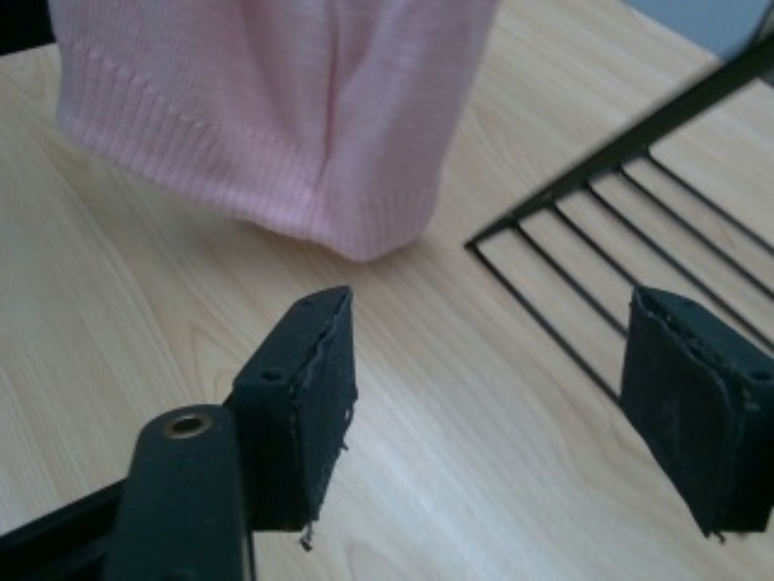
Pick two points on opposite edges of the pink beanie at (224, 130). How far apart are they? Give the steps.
True size ~ 17.6 cm
Edges: (66, 130), (453, 130)
Size in pixels = 453 - 66 = 387 px
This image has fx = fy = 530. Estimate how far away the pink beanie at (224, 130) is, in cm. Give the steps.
Distance = focal length * true size / size in pixels = 530 * 17.6 / 387 = 24.1 cm
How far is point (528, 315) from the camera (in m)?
0.28
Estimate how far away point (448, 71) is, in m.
0.22
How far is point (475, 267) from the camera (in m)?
0.29
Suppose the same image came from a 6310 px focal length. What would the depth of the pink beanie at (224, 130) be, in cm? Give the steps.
Distance = focal length * true size / size in pixels = 6310 * 17.6 / 387 = 287.0 cm
